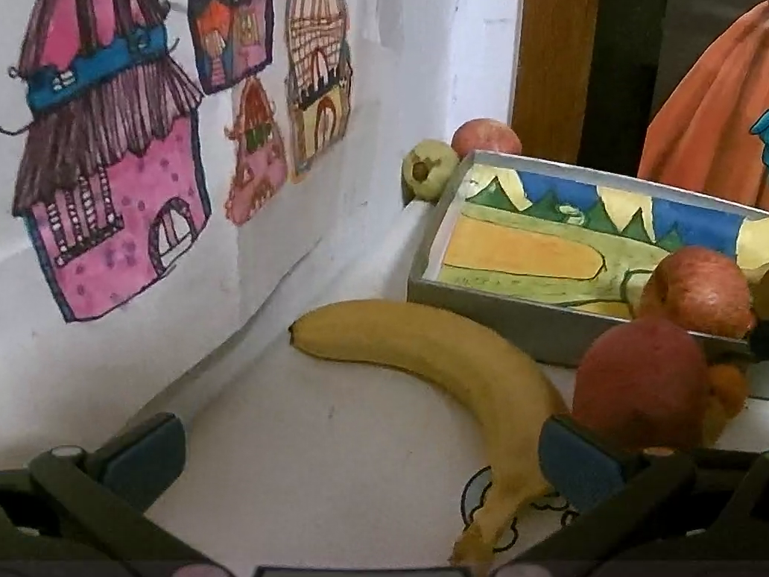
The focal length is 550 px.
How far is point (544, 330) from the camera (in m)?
0.268
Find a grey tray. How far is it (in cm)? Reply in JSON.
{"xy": [557, 334], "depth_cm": 26.7}
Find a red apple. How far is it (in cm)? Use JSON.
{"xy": [483, 132], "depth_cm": 49.7}
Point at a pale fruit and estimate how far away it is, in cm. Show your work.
Position in the image: (429, 162)
Edges: (412, 194), (442, 141)
Size in pixels = √((442 - 412)² + (194 - 141)²) = 61 px
Actual size ≈ 5.2 cm
Depth = focal length · actual size / size in pixels = 550 · 5.2 / 61 = 46.9 cm
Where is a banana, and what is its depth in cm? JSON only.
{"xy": [450, 351], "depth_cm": 25.0}
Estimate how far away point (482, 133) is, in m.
0.495
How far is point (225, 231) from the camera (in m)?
0.213
